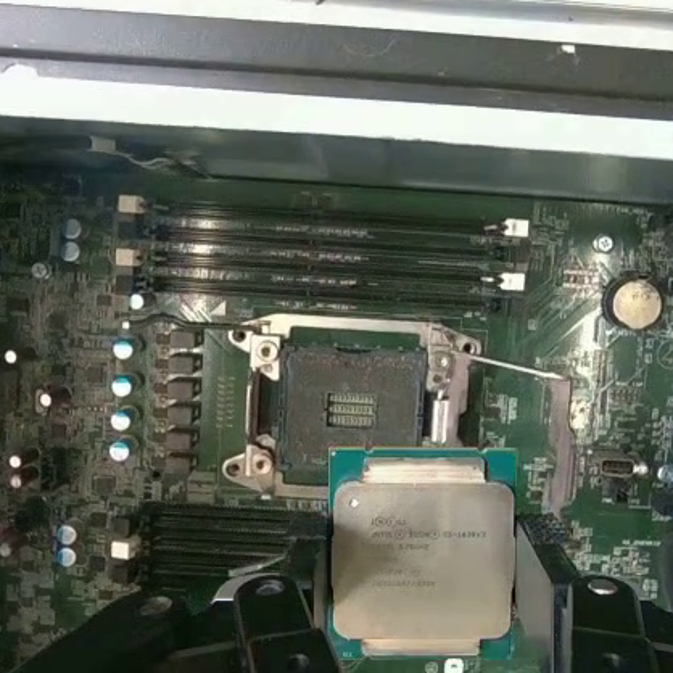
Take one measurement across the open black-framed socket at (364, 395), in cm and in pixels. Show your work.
Actual size ≈ 9.2 cm
Edges: (241, 391), (470, 399)
Size in pixels = √((470 - 241)² + (399 - 391)²) = 229 px
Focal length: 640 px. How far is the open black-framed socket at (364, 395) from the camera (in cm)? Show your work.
Distance = focal length · actual size / size in pixels = 640 · 9.2 / 229 = 25.7 cm
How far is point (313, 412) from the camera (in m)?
0.262
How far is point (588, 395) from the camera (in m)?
0.268
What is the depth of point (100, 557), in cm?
26.6
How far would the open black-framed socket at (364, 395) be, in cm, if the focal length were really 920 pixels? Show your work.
Distance = focal length · actual size / size in pixels = 920 · 9.2 / 229 = 37.0 cm
